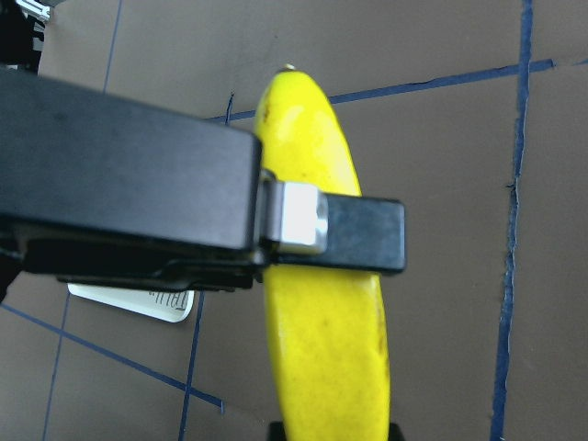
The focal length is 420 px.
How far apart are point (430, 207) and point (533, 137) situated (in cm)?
10.9

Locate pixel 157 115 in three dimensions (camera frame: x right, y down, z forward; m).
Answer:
(-0.027, -0.020, 0.083)

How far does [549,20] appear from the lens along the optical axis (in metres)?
0.385

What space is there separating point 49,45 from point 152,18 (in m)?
0.502

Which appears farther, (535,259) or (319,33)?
(319,33)

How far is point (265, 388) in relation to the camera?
0.517 meters

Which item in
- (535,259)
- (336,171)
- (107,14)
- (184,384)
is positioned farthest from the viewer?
(107,14)

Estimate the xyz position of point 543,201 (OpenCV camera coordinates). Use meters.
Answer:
(0.214, -0.015, 0.366)

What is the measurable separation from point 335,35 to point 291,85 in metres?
0.446

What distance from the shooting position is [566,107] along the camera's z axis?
1.202 feet

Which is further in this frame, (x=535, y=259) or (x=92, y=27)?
(x=92, y=27)

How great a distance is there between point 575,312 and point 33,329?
0.997 m

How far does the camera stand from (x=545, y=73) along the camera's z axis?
38.1 centimetres

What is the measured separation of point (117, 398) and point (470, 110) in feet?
2.208

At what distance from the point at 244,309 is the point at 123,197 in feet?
1.620

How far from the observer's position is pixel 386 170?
0.463 metres

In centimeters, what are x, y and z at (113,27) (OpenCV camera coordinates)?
(-39.4, -41.6, 91.9)

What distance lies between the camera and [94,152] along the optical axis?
77mm

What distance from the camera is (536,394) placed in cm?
34.7

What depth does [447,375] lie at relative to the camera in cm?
39.1

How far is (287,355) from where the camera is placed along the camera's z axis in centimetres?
11.8

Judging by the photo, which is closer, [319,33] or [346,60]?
[346,60]

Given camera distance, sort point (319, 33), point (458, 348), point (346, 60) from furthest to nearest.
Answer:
1. point (319, 33)
2. point (346, 60)
3. point (458, 348)
